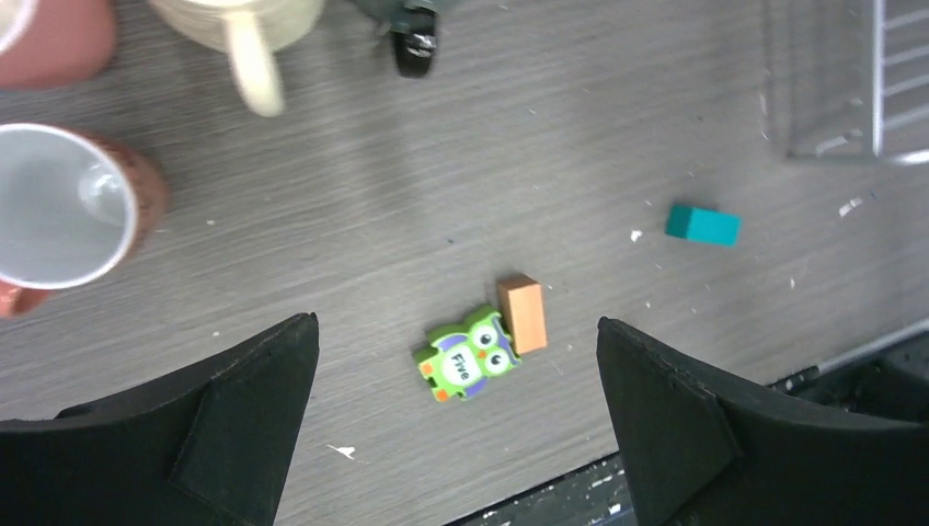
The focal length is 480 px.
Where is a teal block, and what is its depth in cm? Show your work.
Location: (698, 225)
Edges: (668, 220), (737, 232)
Size in the image = √((737 - 668)² + (232 - 220)²) = 70 px
Physical size ≈ 5.5 cm
Distance from the camera = focal length · physical size / size in the image = 480 · 5.5 / 70 = 37.7 cm
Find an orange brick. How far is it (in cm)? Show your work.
Location: (517, 289)
Edges: (516, 276), (534, 349)
Size in the image = √((534 - 516)² + (349 - 276)²) = 75 px
Physical size ≈ 5.5 cm
Distance from the camera = focal length · physical size / size in the image = 480 · 5.5 / 75 = 35.2 cm
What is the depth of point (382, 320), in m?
0.337
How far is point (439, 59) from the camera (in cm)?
30.8
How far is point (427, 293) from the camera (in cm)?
34.2
